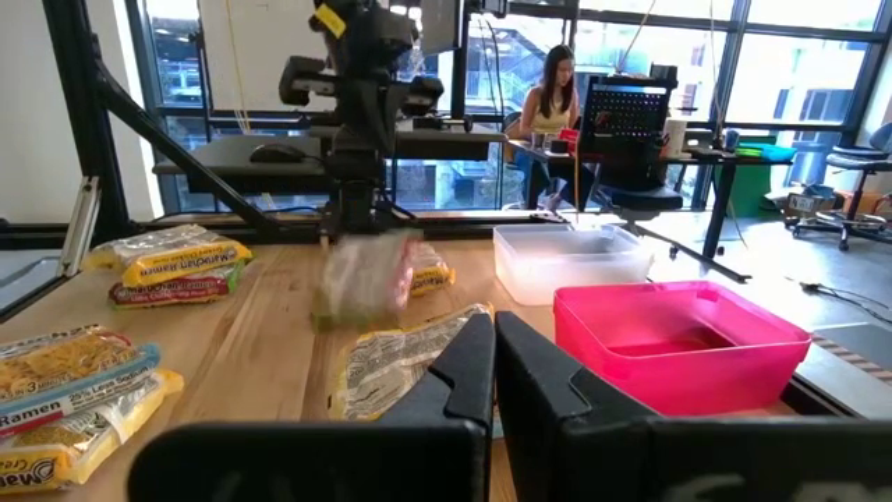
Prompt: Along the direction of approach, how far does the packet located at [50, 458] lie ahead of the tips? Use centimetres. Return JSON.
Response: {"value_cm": 10.8}

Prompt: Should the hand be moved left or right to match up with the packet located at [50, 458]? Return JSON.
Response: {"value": "left"}

